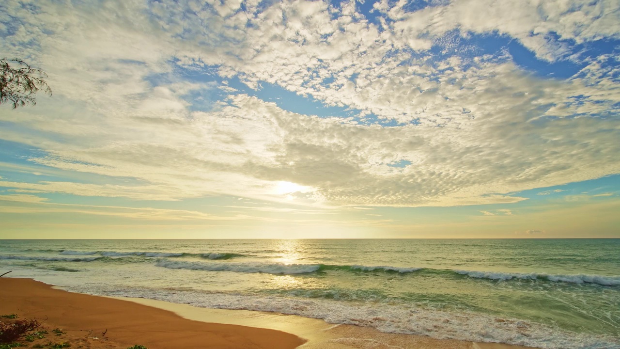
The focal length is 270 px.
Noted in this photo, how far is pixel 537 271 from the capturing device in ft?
80.7

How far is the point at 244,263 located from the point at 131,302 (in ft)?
58.4

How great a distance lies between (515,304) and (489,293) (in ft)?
8.48

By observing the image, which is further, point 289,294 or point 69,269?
point 69,269

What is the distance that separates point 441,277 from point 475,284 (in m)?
3.07

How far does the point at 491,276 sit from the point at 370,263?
1284 centimetres

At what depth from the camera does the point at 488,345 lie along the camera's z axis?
8641 mm

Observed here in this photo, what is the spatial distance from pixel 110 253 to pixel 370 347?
5502cm

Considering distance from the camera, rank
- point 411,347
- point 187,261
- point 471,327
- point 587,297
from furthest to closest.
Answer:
point 187,261 > point 587,297 > point 471,327 > point 411,347

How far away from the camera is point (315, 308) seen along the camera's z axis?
1288cm

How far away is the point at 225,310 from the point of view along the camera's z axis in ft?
40.9

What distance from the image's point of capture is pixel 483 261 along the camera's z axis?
3300 centimetres

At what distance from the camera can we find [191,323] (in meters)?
10.3

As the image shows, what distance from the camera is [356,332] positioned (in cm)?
949

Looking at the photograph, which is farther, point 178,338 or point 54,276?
point 54,276

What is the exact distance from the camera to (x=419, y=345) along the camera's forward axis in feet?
27.7

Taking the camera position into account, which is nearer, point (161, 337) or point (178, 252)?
point (161, 337)

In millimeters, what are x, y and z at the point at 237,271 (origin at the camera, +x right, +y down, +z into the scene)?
(-7311, 9740, 27125)

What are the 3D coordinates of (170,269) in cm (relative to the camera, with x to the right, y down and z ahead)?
(-1477, 1004, 2869)

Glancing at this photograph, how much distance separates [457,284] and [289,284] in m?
11.7

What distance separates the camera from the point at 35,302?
12867mm

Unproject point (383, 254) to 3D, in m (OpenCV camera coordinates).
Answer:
(12.05, 13.16, 44.41)

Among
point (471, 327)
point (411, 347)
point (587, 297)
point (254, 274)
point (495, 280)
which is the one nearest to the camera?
point (411, 347)
